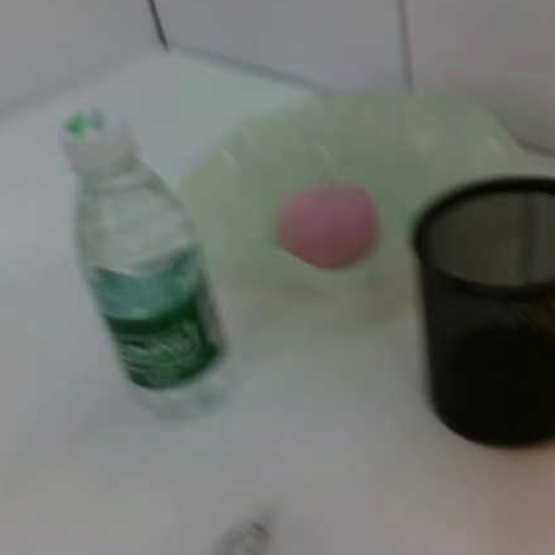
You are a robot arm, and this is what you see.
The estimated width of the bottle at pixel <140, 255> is 0.057 m.
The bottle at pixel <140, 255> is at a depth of 0.364 m.
